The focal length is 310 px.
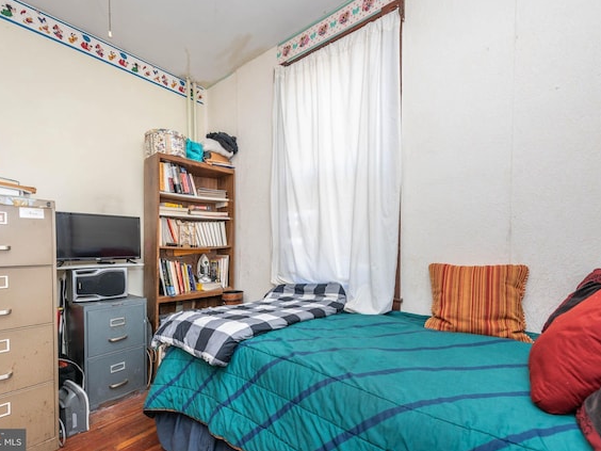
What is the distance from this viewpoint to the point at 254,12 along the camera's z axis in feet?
7.04

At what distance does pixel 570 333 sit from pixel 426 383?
1.29ft

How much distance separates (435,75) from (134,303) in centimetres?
240

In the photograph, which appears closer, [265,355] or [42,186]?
[265,355]

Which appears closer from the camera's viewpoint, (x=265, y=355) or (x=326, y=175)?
(x=265, y=355)

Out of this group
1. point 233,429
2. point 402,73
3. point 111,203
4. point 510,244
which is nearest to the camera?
point 233,429

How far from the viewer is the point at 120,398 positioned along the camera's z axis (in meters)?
2.06

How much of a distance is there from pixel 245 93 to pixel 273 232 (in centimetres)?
134

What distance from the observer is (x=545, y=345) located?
0.88m

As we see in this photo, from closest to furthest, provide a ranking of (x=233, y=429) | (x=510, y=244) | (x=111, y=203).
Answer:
(x=233, y=429) < (x=510, y=244) < (x=111, y=203)

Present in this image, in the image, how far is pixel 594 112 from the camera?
51.4 inches

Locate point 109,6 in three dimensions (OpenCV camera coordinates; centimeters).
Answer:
(-131, -149, 205)

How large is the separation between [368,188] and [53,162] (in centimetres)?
220

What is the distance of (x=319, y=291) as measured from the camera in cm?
207

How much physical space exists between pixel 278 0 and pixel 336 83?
667mm

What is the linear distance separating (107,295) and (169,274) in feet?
1.51

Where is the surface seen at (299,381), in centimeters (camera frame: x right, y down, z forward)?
(0, 55, 107)

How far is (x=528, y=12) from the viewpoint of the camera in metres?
1.46

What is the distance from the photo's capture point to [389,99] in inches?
73.6

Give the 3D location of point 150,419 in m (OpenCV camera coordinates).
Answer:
(-0.90, 1.17, 1.82)

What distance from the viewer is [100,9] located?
207 centimetres

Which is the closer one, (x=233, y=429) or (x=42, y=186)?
(x=233, y=429)

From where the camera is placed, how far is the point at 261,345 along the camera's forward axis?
1275mm
